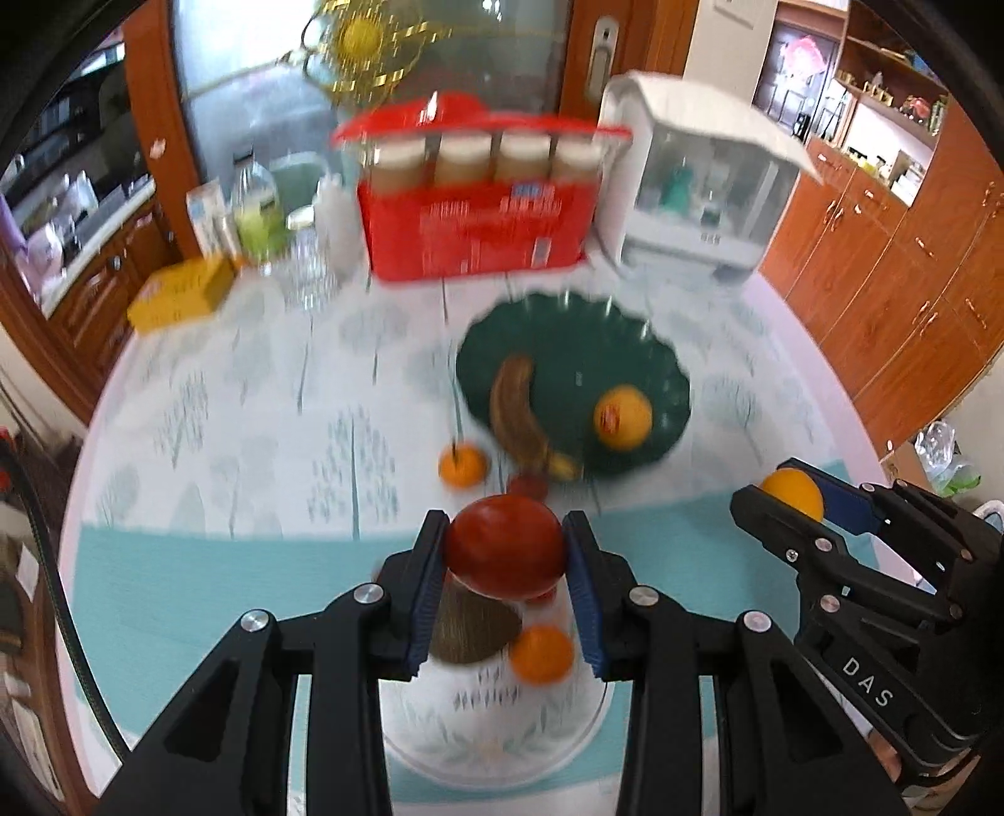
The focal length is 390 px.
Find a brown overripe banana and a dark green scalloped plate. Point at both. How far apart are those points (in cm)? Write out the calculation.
Brown overripe banana: at (518, 429), depth ≈ 30.0 cm
Dark green scalloped plate: at (587, 346), depth ≈ 42.0 cm
Gap in the image plane ≈ 12.4 cm
Depth gap = 42.0 − 30.0 = 12.0 cm
Total distance = √(gap in the image plane² + depth gap²) = √(12.4² + 12.0²) = 17.3 cm
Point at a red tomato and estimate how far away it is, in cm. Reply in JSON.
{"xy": [503, 542], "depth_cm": 10.3}
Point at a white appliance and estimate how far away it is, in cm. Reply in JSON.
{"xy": [698, 191], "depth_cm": 39.9}
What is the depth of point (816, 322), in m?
1.461
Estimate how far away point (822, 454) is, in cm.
37.1
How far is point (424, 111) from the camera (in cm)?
29.5
